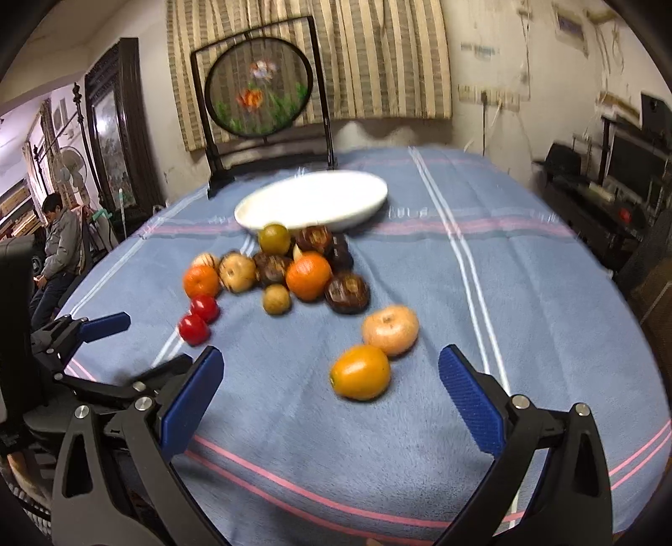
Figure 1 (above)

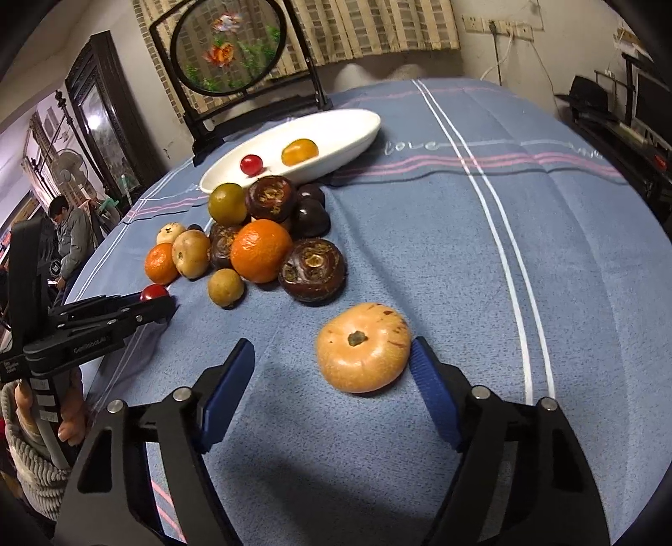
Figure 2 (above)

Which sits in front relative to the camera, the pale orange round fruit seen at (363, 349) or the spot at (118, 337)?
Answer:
Going with the pale orange round fruit seen at (363, 349).
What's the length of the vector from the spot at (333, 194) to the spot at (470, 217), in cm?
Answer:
Around 12.2 cm.
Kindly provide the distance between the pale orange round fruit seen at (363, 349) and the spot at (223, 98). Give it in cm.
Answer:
About 141.8 cm.
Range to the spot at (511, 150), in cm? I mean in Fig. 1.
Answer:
98.1 cm or so.
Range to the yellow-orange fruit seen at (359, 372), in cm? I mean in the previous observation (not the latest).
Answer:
The depth is 15.4 cm.
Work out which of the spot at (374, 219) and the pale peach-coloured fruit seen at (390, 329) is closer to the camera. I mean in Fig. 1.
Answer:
That's the pale peach-coloured fruit seen at (390, 329).
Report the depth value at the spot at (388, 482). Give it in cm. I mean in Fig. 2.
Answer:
8.3 cm or so.
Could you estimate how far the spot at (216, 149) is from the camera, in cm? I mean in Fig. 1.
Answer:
64.3 cm, roughly.
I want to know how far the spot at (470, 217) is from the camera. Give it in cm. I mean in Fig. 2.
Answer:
Around 16.7 cm.
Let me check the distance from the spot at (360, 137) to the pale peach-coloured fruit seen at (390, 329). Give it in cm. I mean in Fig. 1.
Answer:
About 120.8 cm.
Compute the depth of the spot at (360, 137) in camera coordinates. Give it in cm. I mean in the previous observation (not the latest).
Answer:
Looks like 114.9 cm.
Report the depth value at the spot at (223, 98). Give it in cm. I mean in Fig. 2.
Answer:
101.0 cm from the camera.
